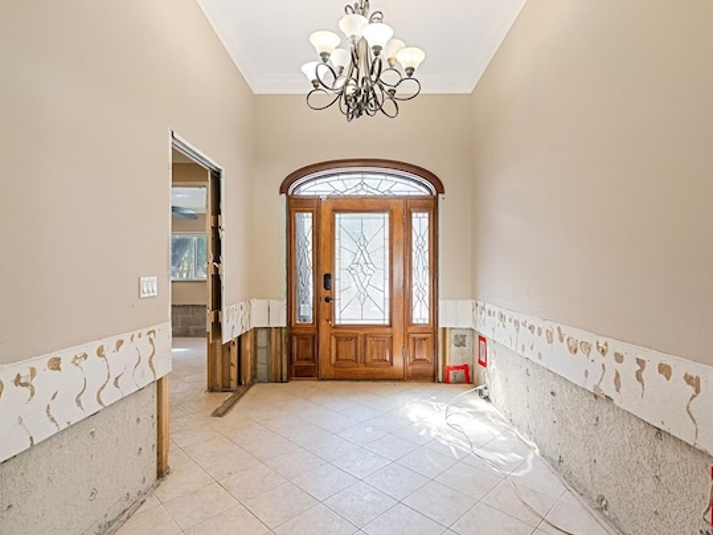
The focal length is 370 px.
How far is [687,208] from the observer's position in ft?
4.73

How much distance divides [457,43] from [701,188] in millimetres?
2874

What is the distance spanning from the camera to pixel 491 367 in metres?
3.65

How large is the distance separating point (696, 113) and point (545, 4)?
1679mm

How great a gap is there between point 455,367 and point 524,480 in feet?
6.45

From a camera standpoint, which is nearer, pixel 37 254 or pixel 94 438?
pixel 37 254

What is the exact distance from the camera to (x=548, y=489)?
219 cm

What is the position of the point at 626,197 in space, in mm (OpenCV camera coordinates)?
(1313, -337, 1778)

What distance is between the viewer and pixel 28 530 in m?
1.47

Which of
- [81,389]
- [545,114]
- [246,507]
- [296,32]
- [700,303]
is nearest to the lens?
[700,303]

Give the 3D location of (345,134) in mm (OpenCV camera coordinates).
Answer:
(-119, -1532, 4298)

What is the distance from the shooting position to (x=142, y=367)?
2132 millimetres

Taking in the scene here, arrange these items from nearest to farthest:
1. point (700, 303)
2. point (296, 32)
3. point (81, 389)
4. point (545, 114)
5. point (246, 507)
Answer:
point (700, 303) → point (81, 389) → point (246, 507) → point (545, 114) → point (296, 32)

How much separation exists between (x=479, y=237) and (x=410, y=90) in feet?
6.22

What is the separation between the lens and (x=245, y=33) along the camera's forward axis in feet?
11.2

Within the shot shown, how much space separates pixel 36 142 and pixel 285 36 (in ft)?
8.65

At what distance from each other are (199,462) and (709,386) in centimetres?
281

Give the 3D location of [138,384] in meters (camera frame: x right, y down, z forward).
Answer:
(-1.22, 0.66, 2.09)

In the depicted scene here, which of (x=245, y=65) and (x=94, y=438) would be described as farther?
(x=245, y=65)

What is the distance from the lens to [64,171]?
1623 millimetres

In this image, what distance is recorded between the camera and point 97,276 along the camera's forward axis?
1.82m

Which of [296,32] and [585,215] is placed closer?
[585,215]

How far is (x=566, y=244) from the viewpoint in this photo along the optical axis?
228 centimetres
